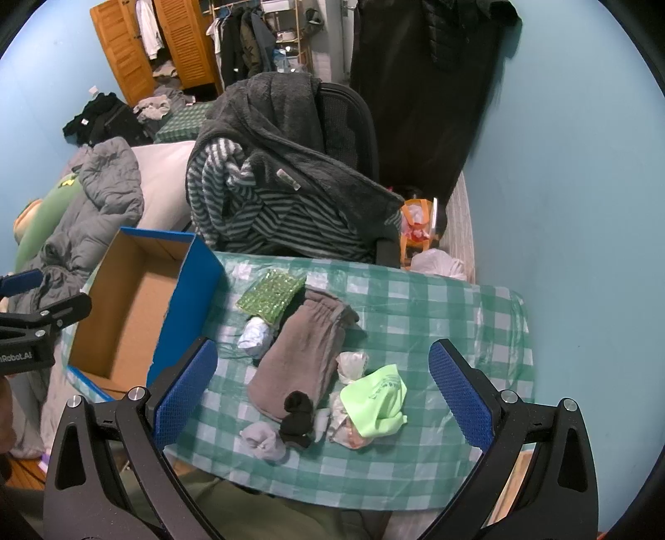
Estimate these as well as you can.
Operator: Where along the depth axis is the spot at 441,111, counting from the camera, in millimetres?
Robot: 737mm
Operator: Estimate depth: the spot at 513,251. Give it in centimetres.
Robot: 49.6cm
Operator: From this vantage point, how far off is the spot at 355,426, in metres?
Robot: 0.266m
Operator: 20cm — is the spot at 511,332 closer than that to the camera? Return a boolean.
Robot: False
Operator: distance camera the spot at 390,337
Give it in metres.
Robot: 0.382m
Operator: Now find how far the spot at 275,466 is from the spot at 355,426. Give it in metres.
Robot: 0.154m
